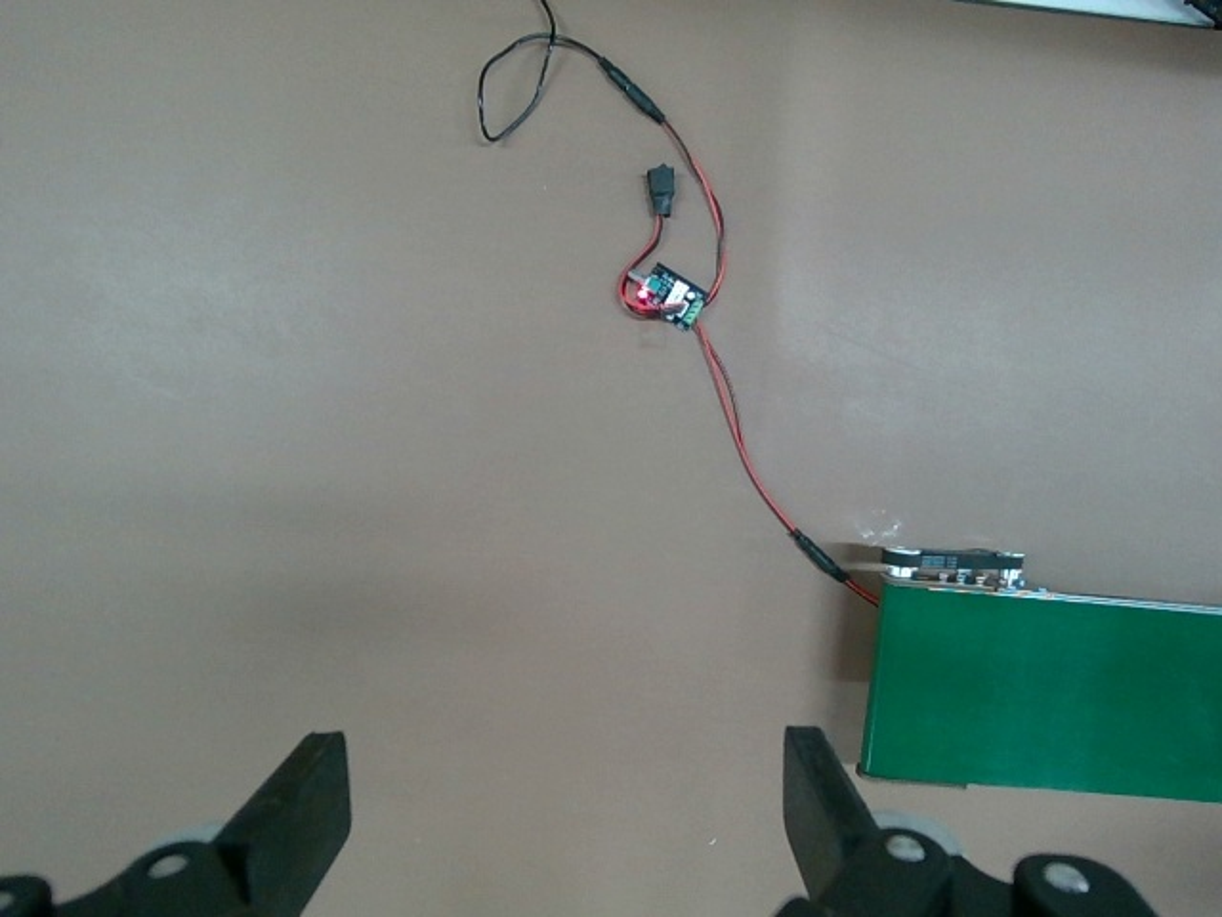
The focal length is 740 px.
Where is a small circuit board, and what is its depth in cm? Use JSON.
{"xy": [669, 291], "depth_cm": 58.4}
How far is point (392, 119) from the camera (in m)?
0.578
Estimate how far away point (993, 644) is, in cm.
55.3
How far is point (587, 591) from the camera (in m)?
0.615
